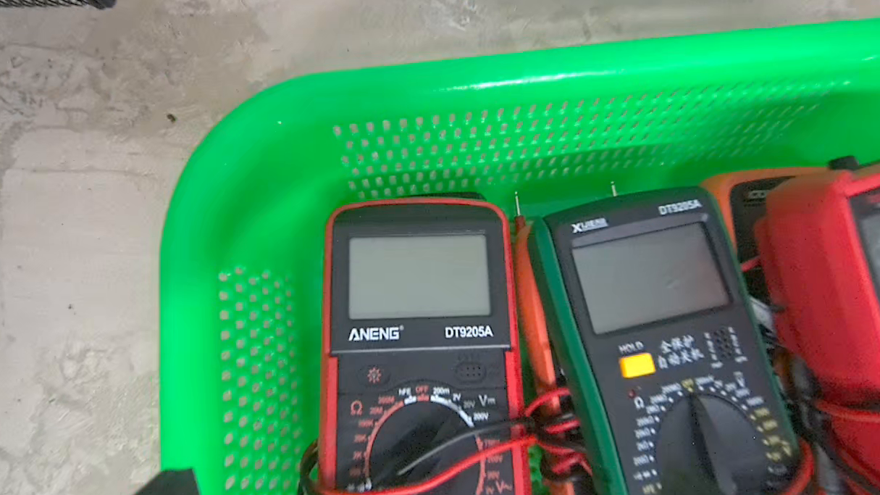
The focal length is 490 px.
Input: Swinging the camera to the right, is the green multimeter located at [654, 323] lost from view later or earlier than the middle of the current shot?
Output: later
Input: If the robot grabbed at the view's centre and missed the green multimeter located at [654, 323], on which side of the green multimeter located at [654, 323] did that attempt land, left or right?
Output: left
